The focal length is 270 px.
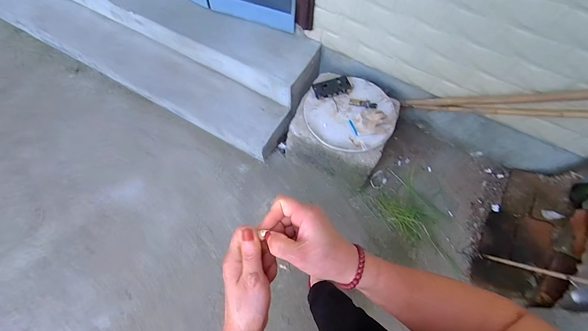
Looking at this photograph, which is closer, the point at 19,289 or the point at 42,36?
the point at 19,289

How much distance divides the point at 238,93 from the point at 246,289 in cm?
125.9

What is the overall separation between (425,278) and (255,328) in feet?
0.63

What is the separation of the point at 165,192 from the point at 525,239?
1634 millimetres

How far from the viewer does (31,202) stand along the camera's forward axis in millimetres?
1252

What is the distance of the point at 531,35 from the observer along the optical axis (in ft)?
2.70

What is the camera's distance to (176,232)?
1.25 meters

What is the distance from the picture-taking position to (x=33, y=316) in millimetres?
1089

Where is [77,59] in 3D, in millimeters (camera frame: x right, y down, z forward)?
(-1225, -600, 1527)

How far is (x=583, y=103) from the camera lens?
923 mm

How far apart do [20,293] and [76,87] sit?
103.6cm

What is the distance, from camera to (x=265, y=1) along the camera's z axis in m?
1.27

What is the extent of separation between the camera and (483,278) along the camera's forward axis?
116.3 cm

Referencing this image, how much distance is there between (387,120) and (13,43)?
2.08 metres

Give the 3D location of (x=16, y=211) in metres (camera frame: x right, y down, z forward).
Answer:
(-1.258, 0.207, 1.228)

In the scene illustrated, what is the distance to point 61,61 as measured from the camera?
1.53 meters

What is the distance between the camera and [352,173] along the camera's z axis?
1.26 metres

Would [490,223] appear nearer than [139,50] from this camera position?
Yes

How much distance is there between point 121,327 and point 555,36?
1813mm

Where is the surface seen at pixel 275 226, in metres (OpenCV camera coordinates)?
(-0.020, 0.067, 0.299)
